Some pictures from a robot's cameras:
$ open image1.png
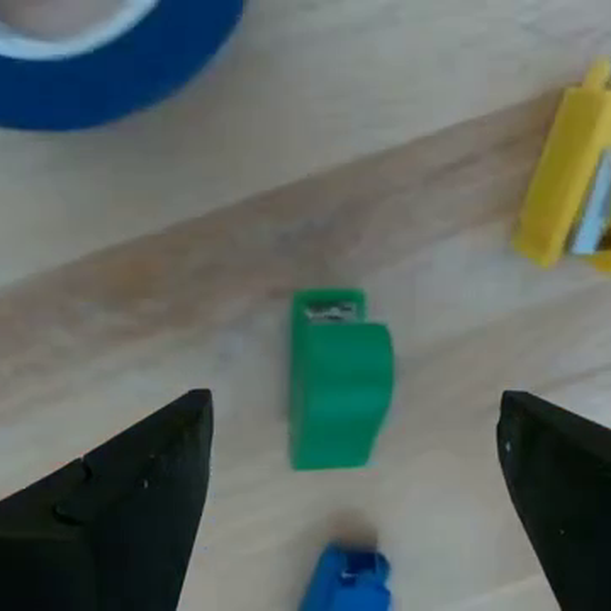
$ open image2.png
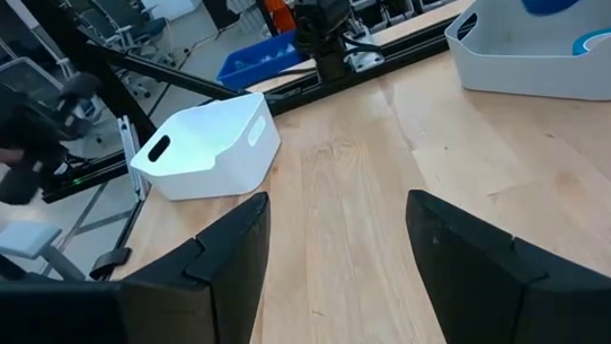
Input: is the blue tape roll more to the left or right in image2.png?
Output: right
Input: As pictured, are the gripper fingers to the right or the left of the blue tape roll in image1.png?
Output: right
